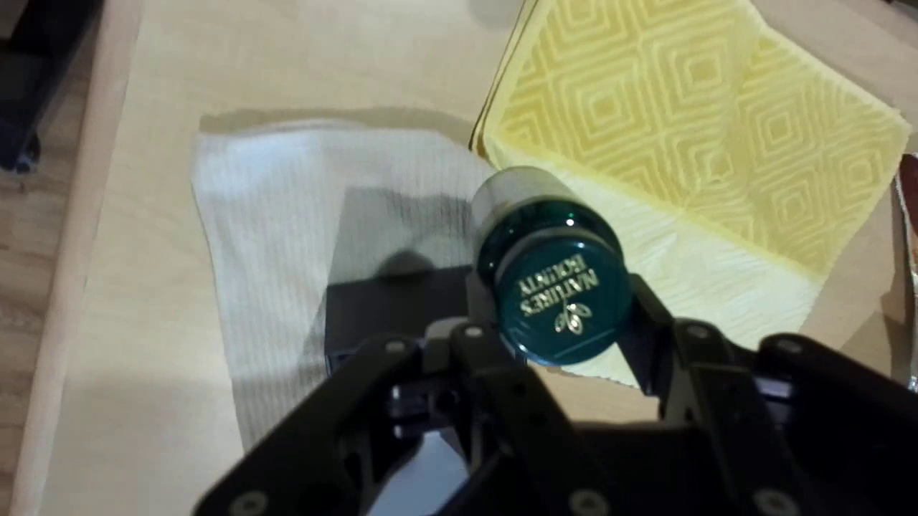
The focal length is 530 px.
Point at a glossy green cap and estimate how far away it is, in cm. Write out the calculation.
Location: (562, 289)
Endpoints: (497, 307), (632, 292)
Size in pixels = √((632 − 497)² + (307 − 292)²) = 136 px
Actual size ≈ 3.9 cm
Depth = focal length × actual size ÷ size in pixels = 530 × 3.9 ÷ 136 = 15.2 cm
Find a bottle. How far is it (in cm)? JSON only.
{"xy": [549, 260], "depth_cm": 14.7}
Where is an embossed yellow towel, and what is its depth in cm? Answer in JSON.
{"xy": [725, 147], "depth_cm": 44.1}
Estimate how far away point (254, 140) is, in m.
0.350
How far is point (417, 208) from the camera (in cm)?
39.3
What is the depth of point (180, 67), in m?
0.341
